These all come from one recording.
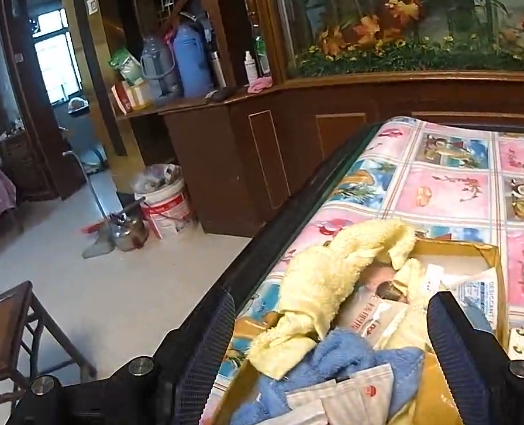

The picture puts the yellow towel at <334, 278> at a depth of 28.7 cm.
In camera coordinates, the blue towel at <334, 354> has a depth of 24.0 cm.
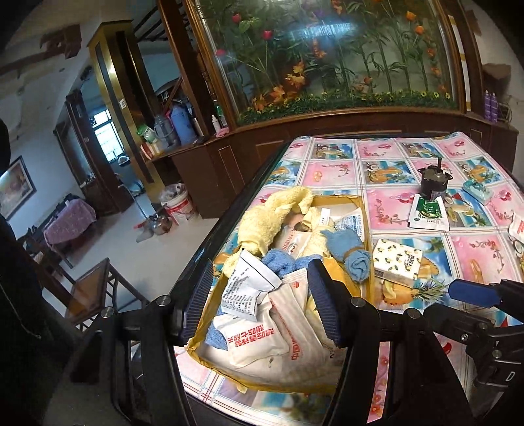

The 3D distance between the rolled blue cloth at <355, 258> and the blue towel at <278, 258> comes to 9.5 cm.
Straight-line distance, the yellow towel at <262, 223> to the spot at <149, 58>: 484.1 cm.
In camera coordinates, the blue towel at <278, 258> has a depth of 24.9 cm.
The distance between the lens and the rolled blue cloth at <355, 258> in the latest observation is 19.6 cm.
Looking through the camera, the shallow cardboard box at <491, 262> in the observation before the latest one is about 29.0 cm away.
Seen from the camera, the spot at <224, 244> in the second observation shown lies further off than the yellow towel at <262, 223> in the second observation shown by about 10.0 cm.
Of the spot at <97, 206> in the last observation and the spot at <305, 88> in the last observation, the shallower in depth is the spot at <305, 88> in the last observation.
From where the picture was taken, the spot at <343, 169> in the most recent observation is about 47.9 cm away.
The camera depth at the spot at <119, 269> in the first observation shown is 193.4 cm.
